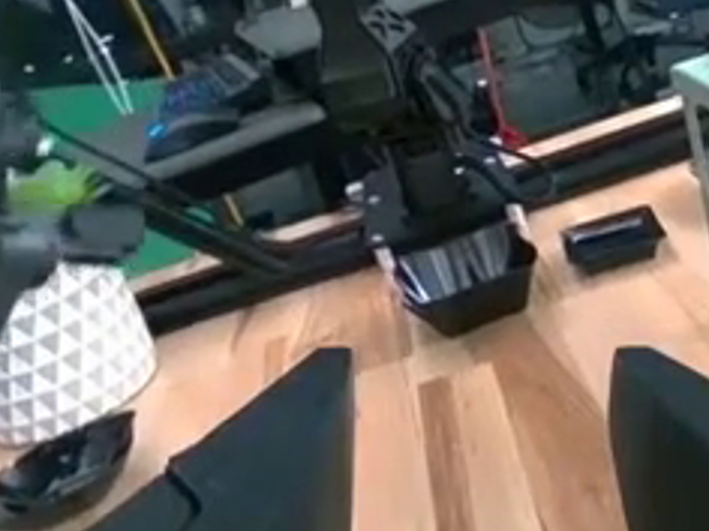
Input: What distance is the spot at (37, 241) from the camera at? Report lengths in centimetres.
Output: about 44.1 centimetres
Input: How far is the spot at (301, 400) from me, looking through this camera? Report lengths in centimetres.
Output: about 9.1 centimetres
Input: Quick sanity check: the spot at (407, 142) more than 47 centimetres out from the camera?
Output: yes
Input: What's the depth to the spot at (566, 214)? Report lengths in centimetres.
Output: about 71.9 centimetres
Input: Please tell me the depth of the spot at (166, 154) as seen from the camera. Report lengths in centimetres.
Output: about 115.1 centimetres
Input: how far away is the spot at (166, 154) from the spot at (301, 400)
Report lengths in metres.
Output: about 1.091 metres
